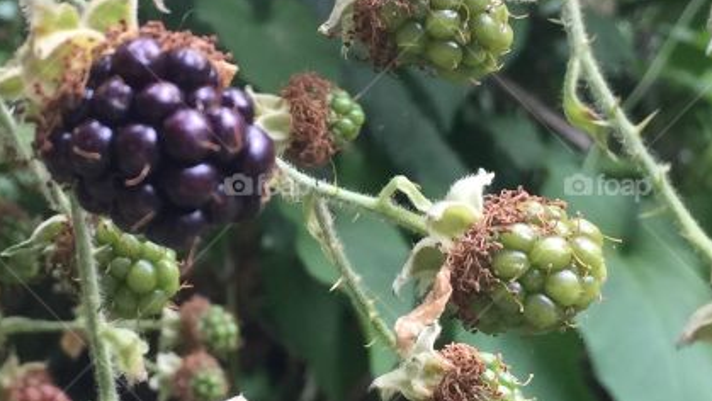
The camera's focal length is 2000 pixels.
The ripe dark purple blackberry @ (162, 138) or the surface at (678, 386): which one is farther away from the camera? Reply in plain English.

The surface at (678, 386), by depth.

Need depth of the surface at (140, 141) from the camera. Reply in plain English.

14.8 centimeters, roughly.

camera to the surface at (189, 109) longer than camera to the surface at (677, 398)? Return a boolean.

False

